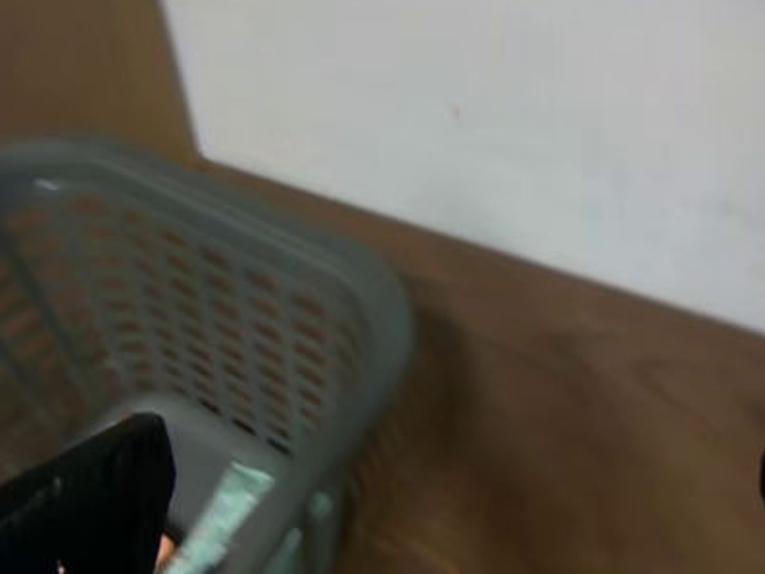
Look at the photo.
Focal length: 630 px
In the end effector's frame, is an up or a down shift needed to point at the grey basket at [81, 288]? Down
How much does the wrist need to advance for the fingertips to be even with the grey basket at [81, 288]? 309 millimeters
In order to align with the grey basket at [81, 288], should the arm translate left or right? Left
